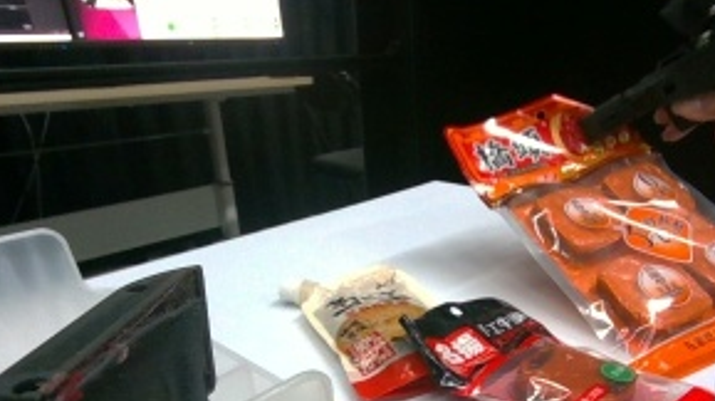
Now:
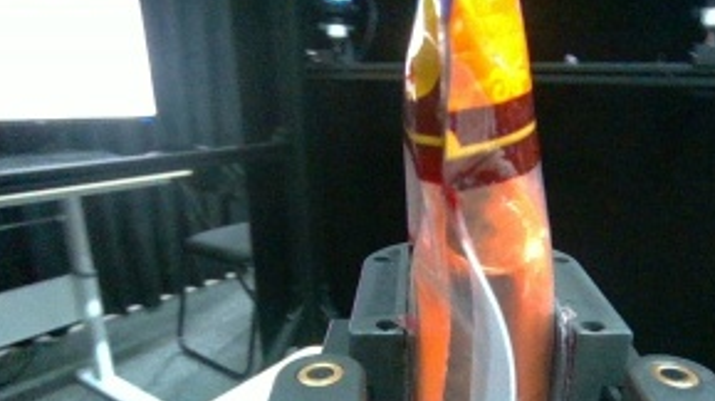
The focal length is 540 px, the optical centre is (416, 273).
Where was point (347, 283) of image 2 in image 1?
hidden
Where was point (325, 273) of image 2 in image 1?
hidden
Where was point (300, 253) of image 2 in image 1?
[408, 163]
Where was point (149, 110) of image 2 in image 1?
[277, 32]
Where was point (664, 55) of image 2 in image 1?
out of view
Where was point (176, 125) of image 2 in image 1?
[305, 56]
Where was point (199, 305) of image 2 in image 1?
hidden
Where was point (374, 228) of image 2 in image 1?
hidden
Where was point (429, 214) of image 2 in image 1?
moved
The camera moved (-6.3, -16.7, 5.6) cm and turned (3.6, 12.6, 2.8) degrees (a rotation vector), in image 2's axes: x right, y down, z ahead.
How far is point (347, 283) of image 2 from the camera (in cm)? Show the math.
Match in image 1: hidden, so can't triangulate
Depth: about 157.8 cm
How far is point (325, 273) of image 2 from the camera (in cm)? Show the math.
Match in image 1: hidden, so can't triangulate
Depth: about 160.6 cm
